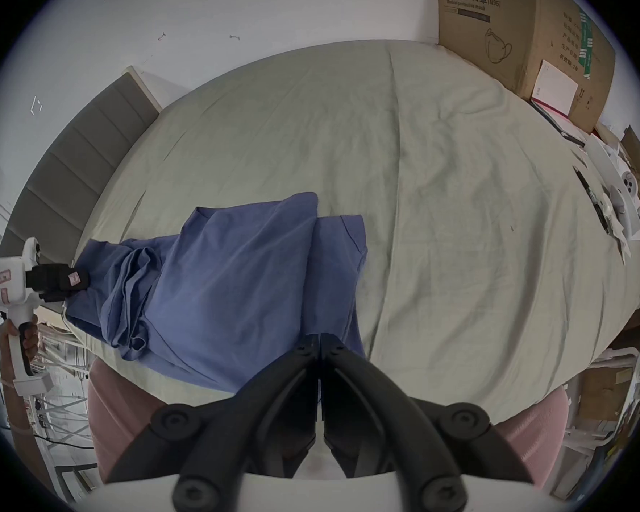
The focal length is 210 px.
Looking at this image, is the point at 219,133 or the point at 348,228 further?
the point at 219,133

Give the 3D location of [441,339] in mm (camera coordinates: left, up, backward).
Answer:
(-95, -66, -135)

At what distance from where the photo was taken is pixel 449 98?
25.5cm

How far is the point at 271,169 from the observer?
0.799ft

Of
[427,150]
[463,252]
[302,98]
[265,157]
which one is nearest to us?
[463,252]

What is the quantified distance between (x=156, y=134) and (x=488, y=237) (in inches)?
36.38

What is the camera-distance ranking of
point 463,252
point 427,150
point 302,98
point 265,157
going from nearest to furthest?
point 463,252
point 427,150
point 265,157
point 302,98

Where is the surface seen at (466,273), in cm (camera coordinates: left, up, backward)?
(-12.7, -1.6, -15.0)

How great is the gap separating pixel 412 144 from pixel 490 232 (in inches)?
5.56

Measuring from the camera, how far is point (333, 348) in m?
0.089

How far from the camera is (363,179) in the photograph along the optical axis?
0.208 m

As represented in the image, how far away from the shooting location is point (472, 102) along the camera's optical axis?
0.801ft

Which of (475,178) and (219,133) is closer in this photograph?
(475,178)

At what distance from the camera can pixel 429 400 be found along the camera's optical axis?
117 mm

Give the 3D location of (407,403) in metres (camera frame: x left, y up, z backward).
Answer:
(-0.029, -0.048, -0.052)

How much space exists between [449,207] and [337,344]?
0.172 m

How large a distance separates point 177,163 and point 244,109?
18.5 centimetres

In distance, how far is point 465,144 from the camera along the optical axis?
8.08 inches

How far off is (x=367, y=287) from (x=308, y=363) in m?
0.097

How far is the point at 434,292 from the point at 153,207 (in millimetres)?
427

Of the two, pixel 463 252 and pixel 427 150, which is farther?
pixel 427 150

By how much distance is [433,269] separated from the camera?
158mm

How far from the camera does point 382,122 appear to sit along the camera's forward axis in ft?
0.801
